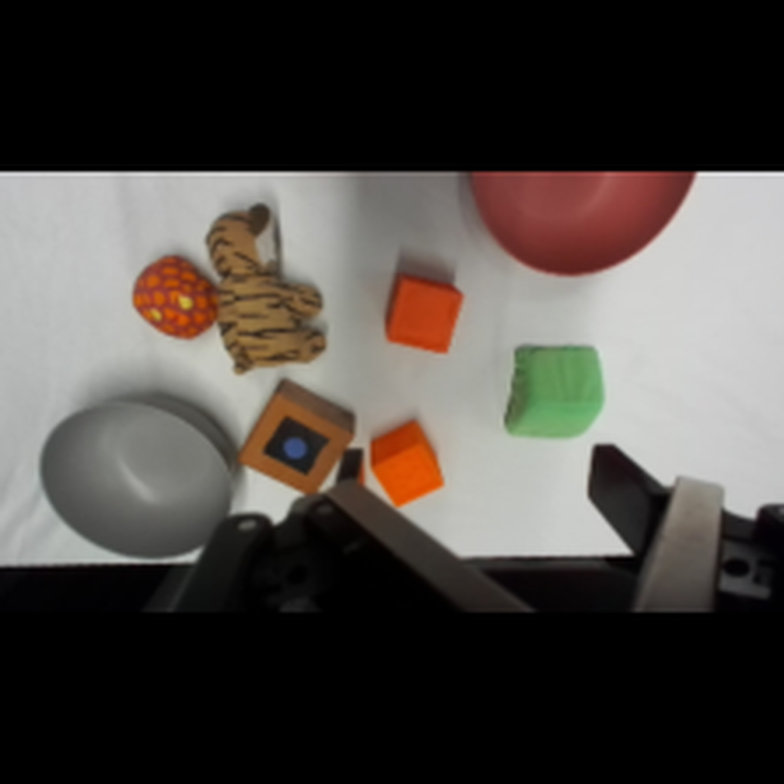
The ball or the wooden cube, farther from camera?
Answer: The wooden cube is the more distant one.
Is the toy tiger nearer to the camera than the counter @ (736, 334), or the other way round?
Answer: The toy tiger, it seems.
Please compare the metal bowl @ (131, 477) and the pink bowl @ (579, 218) and say which is nearer to the camera.
Answer: Looks like the pink bowl.
Length of the straight line joining the wooden cube @ (295, 439) and the metal bowl @ (131, 477)?
Answer: Somewhere around 201 mm.
